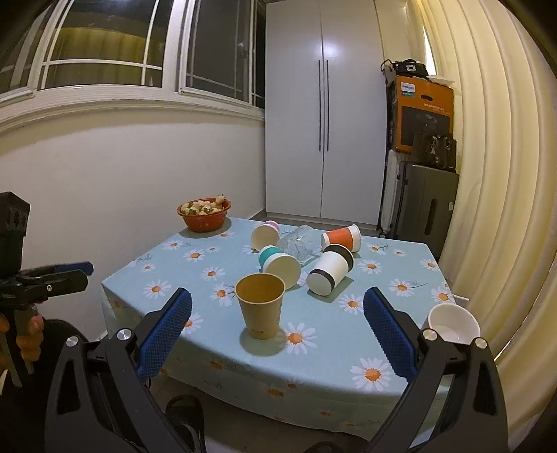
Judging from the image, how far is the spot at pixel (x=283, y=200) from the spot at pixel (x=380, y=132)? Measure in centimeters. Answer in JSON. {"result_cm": 102.7}
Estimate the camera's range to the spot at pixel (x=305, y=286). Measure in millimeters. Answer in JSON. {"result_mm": 423}
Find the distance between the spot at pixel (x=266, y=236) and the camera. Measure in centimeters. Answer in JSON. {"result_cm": 53.6}
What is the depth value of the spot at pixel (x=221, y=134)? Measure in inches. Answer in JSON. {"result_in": 47.9}
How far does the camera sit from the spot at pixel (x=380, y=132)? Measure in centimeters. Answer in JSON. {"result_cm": 139.1}
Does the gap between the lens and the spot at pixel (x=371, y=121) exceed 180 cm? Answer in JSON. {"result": false}
